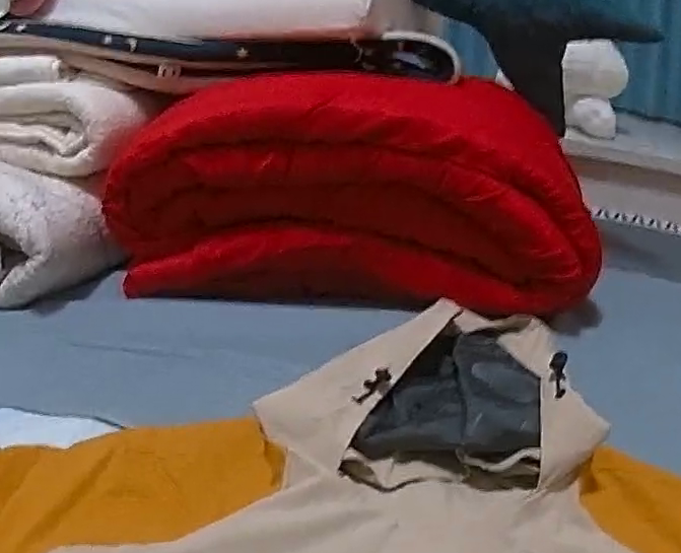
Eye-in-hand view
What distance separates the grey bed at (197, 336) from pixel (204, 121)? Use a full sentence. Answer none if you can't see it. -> The Euclidean distance from the grey bed at (197, 336) to pixel (204, 121) measures 9.1 inches.
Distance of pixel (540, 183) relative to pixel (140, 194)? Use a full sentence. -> The vector from pixel (140, 194) to pixel (540, 183) has a length of 17.0 inches.
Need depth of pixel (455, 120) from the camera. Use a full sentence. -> In this image, the depth of pixel (455, 120) is roughly 24.2 inches.
